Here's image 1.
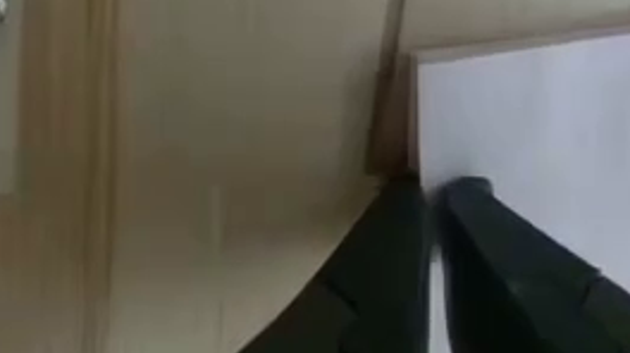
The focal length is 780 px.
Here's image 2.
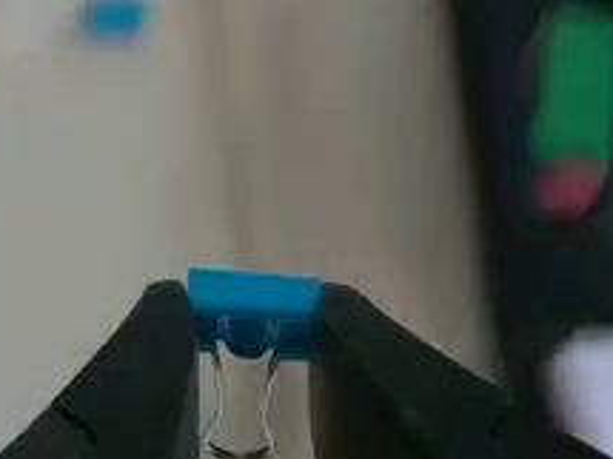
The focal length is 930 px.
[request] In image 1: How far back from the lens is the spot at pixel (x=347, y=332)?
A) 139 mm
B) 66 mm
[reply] B
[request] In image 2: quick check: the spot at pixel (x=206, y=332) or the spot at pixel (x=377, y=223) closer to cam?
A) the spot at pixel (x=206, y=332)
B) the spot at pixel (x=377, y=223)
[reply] A
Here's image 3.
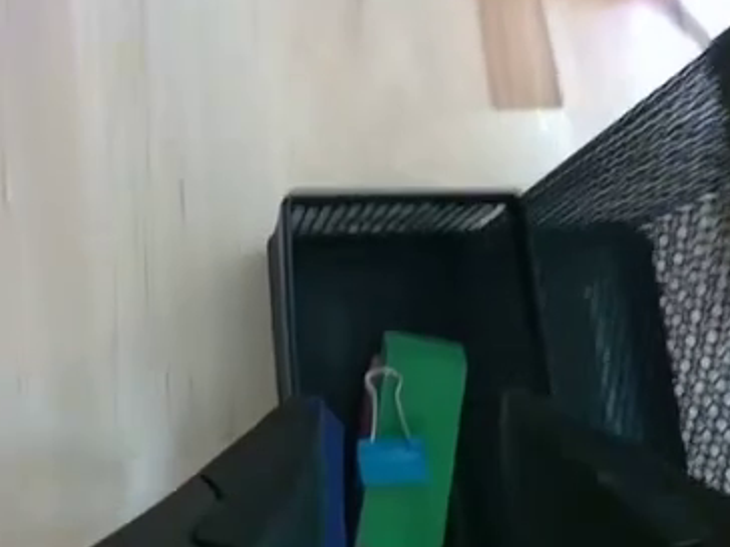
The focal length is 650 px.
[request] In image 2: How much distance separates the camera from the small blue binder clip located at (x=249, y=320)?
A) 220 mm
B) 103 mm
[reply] B
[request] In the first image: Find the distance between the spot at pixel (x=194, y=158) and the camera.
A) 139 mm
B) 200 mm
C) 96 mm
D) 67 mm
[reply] C
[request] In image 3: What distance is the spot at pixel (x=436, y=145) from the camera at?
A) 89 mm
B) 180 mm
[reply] B
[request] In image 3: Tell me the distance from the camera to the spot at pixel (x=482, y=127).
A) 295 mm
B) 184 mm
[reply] B
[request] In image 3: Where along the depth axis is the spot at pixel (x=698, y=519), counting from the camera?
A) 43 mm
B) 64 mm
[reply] B
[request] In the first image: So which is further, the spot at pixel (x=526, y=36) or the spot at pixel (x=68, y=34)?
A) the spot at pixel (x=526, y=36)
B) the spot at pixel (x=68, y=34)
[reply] A
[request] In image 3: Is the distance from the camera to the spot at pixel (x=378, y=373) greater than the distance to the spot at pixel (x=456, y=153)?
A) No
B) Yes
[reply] A
